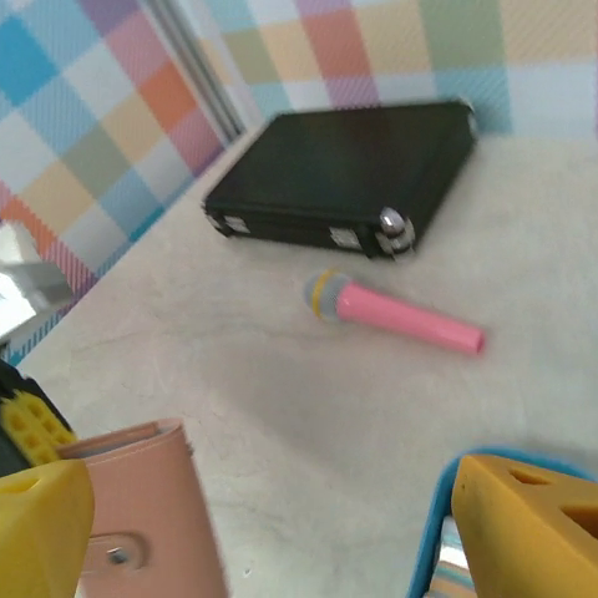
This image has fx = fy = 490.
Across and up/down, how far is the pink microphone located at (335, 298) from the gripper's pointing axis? Right 65 millimeters and down 132 millimeters
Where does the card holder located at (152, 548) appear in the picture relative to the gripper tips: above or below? Below
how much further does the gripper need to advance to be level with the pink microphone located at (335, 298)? About 354 millimeters
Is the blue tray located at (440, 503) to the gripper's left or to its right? Right
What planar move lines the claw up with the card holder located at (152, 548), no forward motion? Left 59 millimeters and down 150 millimeters
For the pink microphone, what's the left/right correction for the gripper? Right 65 millimeters
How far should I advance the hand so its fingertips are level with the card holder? About 98 millimeters
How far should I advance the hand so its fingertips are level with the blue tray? About 158 millimeters
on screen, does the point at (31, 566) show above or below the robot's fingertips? Below
